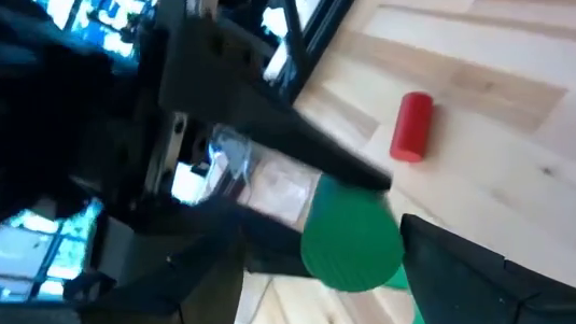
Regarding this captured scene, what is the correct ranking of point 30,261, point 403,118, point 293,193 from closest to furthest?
1. point 403,118
2. point 293,193
3. point 30,261

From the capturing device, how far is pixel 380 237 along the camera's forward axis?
0.095 meters

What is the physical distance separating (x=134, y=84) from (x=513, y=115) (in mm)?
274

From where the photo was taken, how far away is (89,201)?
0.135 meters

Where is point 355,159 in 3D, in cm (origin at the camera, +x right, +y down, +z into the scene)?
(2.1, -0.1, 11.0)

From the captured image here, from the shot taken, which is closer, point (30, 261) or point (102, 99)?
point (102, 99)

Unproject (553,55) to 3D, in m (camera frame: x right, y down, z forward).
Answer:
(0.200, -0.080, 0.261)

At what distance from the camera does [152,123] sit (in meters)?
0.128

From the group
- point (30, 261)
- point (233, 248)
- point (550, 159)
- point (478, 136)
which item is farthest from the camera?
point (30, 261)

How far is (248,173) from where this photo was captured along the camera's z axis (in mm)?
611

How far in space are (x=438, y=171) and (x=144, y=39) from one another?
0.877 feet

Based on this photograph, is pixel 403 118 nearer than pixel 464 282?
No

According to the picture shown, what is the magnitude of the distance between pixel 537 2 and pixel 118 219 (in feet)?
1.142

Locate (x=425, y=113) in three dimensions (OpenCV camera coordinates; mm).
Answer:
(129, -45, 327)

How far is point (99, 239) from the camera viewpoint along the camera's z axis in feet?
0.418

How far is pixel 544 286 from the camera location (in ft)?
0.203

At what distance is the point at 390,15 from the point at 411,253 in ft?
1.399

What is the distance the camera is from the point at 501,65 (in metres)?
0.295

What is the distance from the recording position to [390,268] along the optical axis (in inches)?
3.79

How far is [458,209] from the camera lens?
0.916 feet

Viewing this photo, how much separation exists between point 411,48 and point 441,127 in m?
0.120

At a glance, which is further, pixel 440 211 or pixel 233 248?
pixel 440 211

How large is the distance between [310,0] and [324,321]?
1.692 ft
